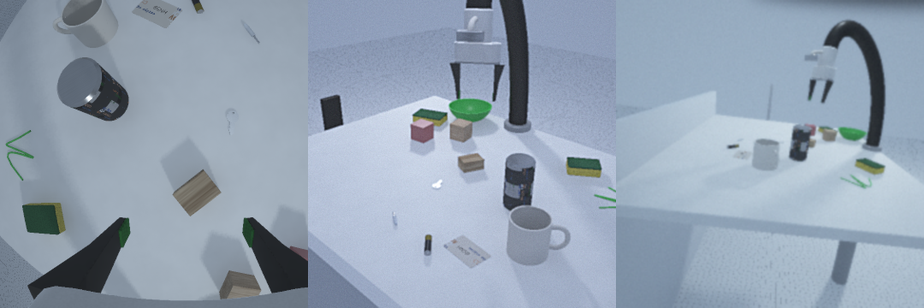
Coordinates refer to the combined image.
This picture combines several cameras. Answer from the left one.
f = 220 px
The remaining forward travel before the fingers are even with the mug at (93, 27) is 0.181 metres.
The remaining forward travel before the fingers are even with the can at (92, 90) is 0.096 metres.
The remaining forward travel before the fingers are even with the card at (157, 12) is 0.245 metres.
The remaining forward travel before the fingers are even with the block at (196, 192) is 0.161 metres.
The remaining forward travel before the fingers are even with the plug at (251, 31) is 0.223 metres.
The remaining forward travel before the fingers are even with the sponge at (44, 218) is 0.165 metres.
